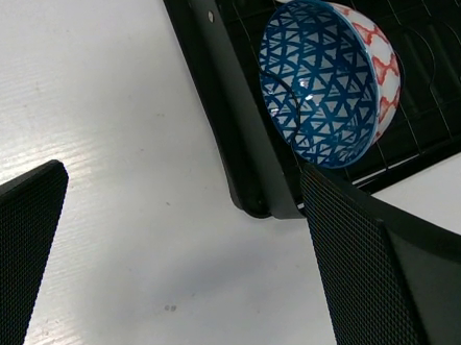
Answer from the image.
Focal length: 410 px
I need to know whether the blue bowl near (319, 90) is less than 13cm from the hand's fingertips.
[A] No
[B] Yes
A
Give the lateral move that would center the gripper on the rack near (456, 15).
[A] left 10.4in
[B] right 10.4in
B
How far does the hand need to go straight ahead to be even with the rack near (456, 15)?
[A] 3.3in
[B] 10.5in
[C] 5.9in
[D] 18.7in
B
